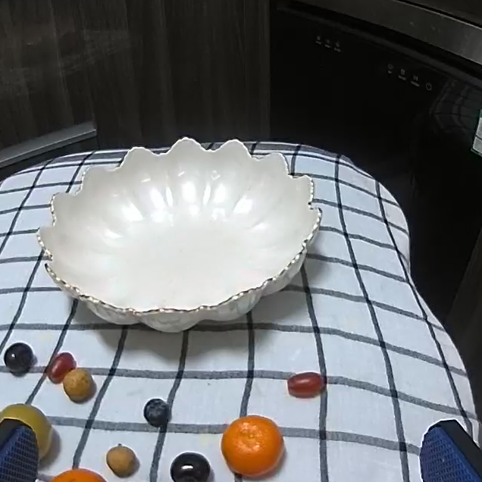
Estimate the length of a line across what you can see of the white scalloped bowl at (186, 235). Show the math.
Physical size ~ 27.0 cm
Opposite edges: (46, 264), (312, 205)
Apparent size = sqrt((312 - 46)**2 + (264 - 205)**2) = 272 px
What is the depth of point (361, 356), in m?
0.39
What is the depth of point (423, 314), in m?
0.42
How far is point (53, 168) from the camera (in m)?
0.66
